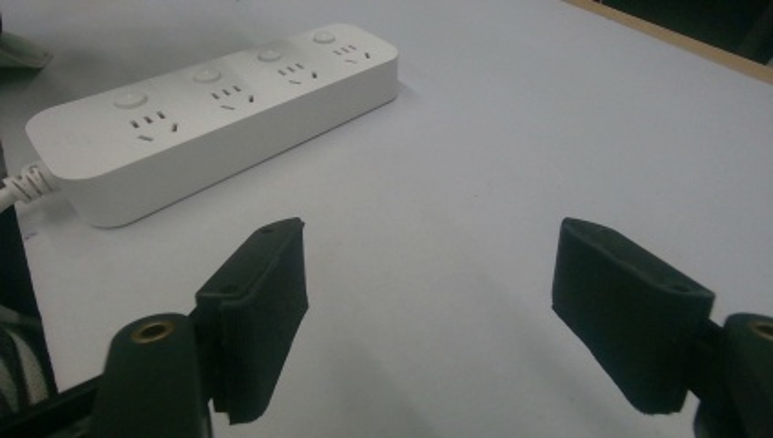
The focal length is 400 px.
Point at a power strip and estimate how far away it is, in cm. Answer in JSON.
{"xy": [141, 143], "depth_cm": 18.4}
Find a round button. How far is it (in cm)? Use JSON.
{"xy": [132, 97], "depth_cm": 20.6}
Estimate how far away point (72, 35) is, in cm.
31.5
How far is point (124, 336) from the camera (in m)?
0.063
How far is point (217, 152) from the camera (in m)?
0.203
